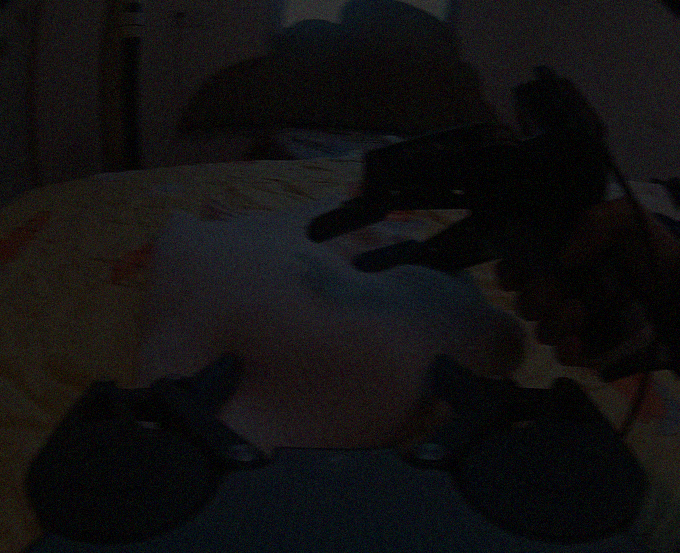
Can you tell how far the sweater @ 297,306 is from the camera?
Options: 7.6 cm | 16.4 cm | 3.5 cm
16.4 cm
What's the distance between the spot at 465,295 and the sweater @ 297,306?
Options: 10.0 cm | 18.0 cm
10.0 cm
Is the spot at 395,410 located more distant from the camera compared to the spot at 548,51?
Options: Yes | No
No
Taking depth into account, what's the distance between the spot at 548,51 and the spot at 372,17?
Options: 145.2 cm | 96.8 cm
145.2 cm
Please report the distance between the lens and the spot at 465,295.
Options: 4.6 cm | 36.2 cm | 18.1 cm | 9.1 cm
18.1 cm
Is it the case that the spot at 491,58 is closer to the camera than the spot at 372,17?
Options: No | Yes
No
